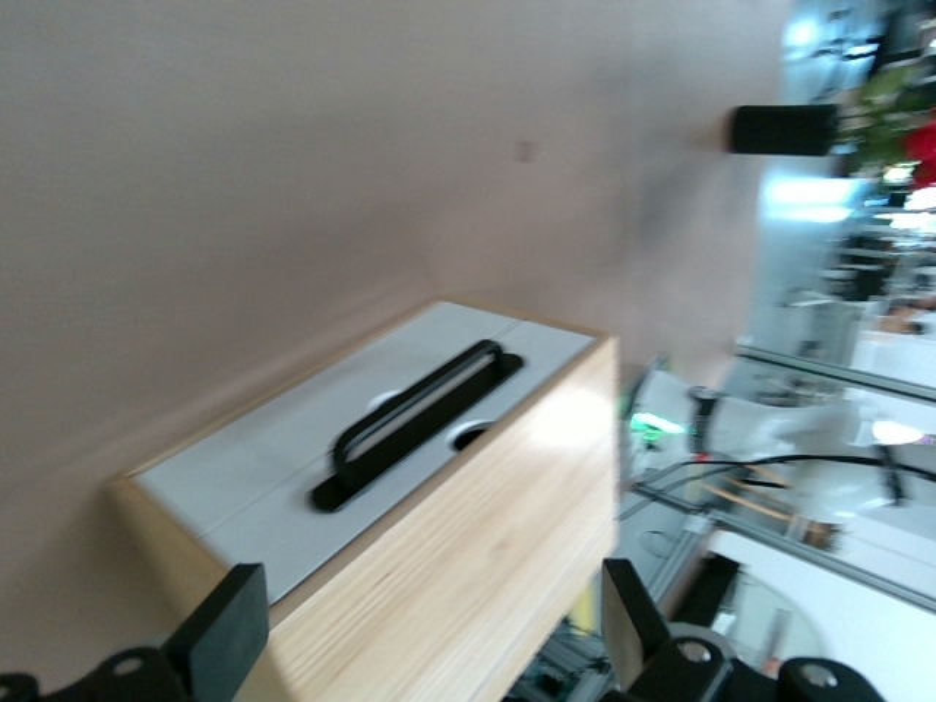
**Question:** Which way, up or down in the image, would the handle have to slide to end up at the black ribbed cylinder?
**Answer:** Up.

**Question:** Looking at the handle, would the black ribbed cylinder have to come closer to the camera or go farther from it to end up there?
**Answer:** Closer.

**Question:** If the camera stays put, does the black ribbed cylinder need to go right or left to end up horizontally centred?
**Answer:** Left.

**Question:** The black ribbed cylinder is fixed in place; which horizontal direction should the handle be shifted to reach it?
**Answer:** Right.

